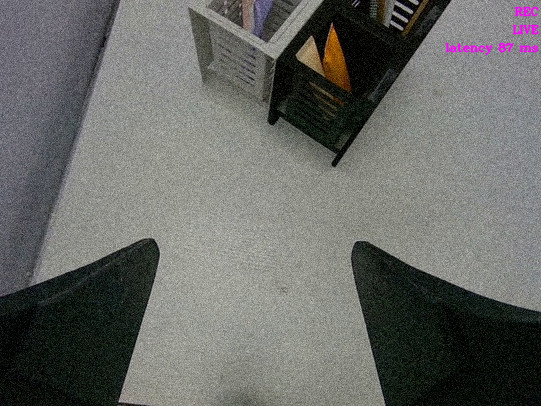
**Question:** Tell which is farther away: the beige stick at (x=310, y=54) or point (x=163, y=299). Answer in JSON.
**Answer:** {"estimate": "point (x=163, y=299)"}

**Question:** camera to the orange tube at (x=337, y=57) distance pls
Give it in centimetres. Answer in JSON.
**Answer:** {"estimate_cm": 33.6}

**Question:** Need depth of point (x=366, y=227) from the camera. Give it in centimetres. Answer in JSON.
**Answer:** {"estimate_cm": 41.4}

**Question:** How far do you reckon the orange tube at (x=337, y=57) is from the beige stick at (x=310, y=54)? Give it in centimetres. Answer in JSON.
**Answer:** {"estimate_cm": 3.2}

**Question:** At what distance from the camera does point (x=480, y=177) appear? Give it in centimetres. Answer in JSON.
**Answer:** {"estimate_cm": 43.9}

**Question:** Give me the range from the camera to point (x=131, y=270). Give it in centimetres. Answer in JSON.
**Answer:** {"estimate_cm": 12.2}

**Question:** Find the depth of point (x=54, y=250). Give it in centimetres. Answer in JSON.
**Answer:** {"estimate_cm": 38.9}

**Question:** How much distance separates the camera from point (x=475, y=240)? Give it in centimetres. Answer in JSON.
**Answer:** {"estimate_cm": 41.6}

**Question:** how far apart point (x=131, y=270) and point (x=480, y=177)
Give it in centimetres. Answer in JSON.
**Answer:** {"estimate_cm": 46.7}

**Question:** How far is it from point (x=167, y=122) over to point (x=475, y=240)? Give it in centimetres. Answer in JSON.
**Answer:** {"estimate_cm": 42.6}

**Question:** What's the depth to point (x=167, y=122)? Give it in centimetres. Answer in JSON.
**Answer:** {"estimate_cm": 43.7}

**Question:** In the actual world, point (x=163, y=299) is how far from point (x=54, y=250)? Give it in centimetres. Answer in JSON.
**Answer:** {"estimate_cm": 14.4}

